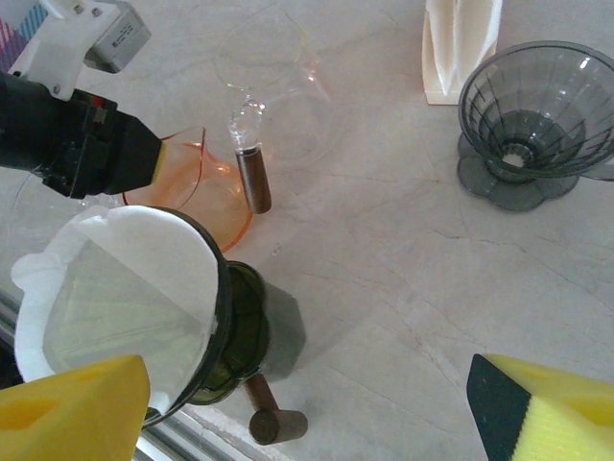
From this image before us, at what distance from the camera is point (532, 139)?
30.8 cm

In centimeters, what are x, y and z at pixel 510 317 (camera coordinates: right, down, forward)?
(16.1, 6.6, 28.9)

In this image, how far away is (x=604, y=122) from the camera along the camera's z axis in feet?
0.823

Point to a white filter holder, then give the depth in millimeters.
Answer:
(460,38), 316 millimeters

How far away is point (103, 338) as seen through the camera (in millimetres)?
199

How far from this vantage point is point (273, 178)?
0.381 metres

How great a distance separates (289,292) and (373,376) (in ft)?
0.329

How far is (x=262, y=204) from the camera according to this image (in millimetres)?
326

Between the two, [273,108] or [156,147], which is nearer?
[156,147]

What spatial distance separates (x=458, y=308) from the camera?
0.985 feet

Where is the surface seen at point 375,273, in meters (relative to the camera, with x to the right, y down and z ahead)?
(0.063, 0.036, 0.326)

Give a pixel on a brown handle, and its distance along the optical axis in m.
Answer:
(273, 414), 0.225 m

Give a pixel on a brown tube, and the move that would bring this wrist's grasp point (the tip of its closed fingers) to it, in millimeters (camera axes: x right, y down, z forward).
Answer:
(251, 173), offset (-42, -82, 210)

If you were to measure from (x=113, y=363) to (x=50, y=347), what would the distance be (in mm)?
136

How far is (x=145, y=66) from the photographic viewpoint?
48.1 centimetres

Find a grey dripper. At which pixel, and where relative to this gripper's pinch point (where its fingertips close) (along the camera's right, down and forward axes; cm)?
(533, 115), offset (18.3, -12.8, 20.5)

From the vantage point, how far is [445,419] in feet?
0.914

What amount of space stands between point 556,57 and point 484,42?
0.216ft

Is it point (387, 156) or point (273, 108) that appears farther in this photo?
point (273, 108)

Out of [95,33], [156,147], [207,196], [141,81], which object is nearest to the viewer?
[95,33]
